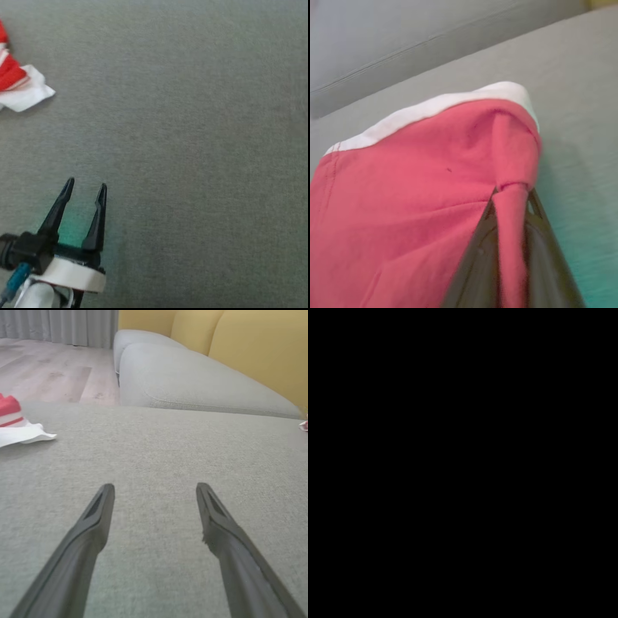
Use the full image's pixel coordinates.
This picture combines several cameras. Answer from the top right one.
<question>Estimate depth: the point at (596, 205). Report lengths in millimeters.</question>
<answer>107 millimeters.</answer>
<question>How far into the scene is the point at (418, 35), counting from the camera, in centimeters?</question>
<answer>36.9 centimeters.</answer>
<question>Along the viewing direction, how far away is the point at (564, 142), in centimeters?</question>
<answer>14.0 centimeters.</answer>
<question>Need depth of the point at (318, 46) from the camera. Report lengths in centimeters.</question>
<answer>47.1 centimeters.</answer>
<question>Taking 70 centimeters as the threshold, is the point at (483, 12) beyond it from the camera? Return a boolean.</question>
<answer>False</answer>
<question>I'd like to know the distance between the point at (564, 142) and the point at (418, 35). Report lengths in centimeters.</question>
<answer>32.2 centimeters.</answer>
